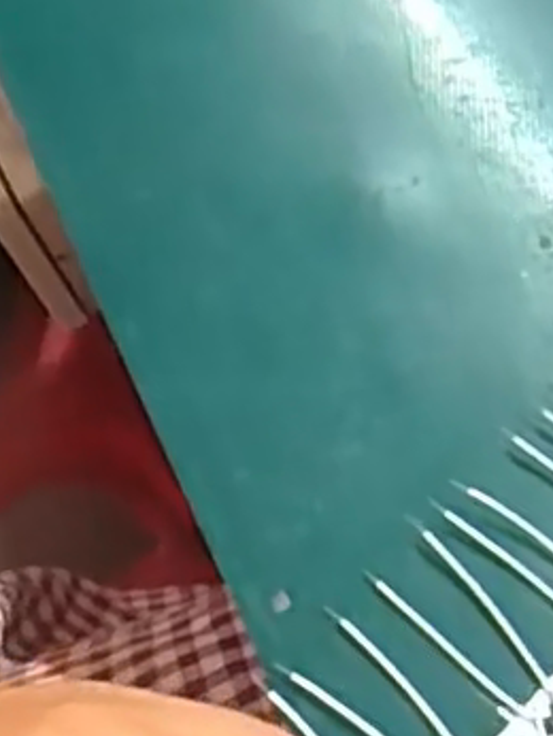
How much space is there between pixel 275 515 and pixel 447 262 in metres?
0.08

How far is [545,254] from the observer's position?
1.009 ft

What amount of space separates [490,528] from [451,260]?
0.07 metres

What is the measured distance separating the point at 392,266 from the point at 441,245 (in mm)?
14

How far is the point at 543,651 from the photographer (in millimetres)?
267

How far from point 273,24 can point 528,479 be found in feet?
0.48

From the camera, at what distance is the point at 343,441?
29.3 cm

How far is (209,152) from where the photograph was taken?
1.076 feet

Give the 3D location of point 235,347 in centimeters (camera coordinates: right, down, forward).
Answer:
(-1.0, -0.5, 30.9)

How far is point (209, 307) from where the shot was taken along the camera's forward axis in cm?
31.4

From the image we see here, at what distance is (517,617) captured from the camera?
0.886 ft

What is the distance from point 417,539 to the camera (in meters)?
0.28

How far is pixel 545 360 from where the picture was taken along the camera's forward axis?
29.6 cm

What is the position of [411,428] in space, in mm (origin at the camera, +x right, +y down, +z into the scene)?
(32, 14, 292)

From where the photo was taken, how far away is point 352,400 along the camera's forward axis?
0.30 m

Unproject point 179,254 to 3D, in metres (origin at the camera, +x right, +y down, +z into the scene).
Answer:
(-0.025, -0.029, 0.321)
